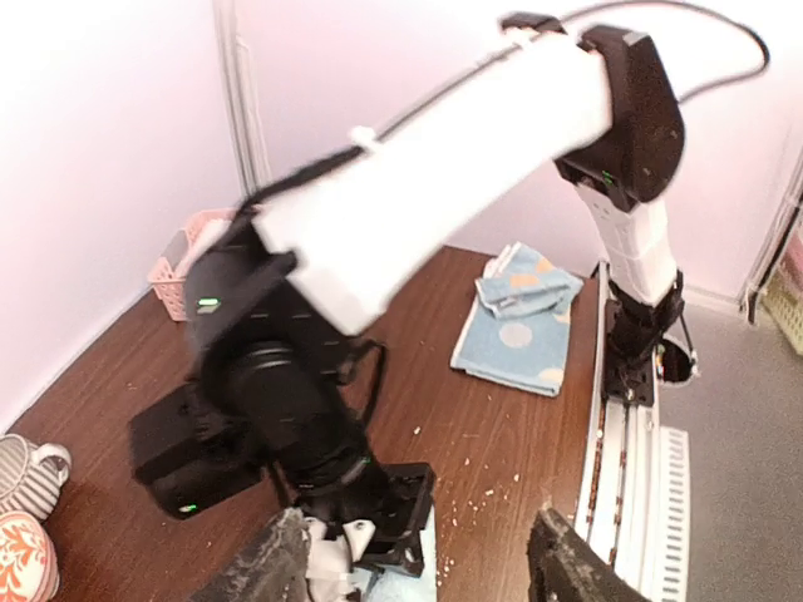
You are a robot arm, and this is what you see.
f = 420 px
- narrower than 9 cm, the towel at (515, 337)?
= No
- what is distance between the towel at (515, 337) and the pink basket at (168, 282)
Measure in cm. A rough figure will do.
= 48
- How much distance separates the camera from the pink basket at (168, 282)? Measure in cm. A rough figure will do.
= 53
